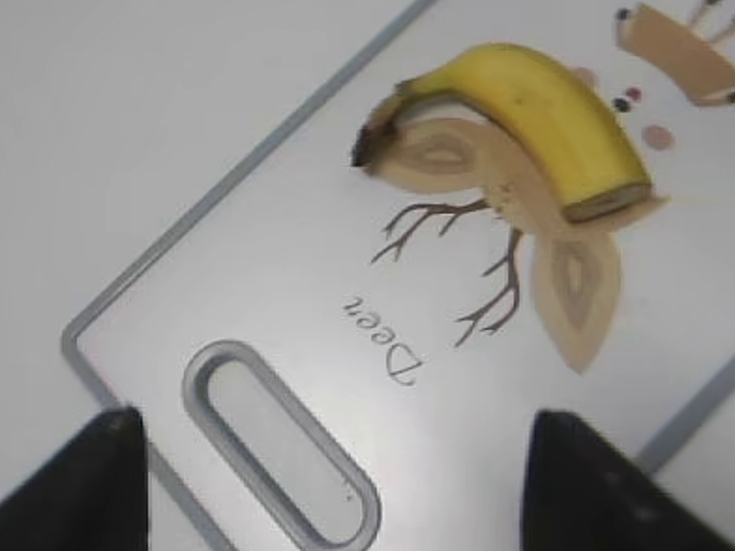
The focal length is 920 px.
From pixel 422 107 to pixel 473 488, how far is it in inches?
6.88

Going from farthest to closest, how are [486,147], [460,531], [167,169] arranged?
[167,169] > [486,147] > [460,531]

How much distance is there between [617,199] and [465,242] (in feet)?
0.219

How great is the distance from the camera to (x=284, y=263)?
0.426 m

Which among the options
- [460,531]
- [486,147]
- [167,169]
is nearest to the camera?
[460,531]

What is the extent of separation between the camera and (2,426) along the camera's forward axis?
0.433 metres

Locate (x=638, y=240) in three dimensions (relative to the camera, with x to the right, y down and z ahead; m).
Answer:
(0.115, -0.015, 0.401)

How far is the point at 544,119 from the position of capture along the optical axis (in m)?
0.394

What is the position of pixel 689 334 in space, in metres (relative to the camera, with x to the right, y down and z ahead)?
(0.131, 0.024, 0.387)

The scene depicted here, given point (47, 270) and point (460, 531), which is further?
point (47, 270)

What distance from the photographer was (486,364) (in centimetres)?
39.7

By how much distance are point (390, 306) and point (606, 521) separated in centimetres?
30.6

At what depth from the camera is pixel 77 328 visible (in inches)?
17.19

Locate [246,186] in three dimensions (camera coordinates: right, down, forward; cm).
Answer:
(-5.9, -4.3, 44.1)

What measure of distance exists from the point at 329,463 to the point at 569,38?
0.736ft

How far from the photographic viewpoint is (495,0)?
44.6cm

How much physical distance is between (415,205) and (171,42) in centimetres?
16.4

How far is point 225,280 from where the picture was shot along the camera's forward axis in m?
0.429

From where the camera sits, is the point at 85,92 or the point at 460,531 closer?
the point at 460,531

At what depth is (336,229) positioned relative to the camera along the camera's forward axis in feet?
1.397

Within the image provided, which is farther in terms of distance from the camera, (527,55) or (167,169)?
(167,169)

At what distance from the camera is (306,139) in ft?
1.450

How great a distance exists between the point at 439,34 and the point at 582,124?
9.7 centimetres
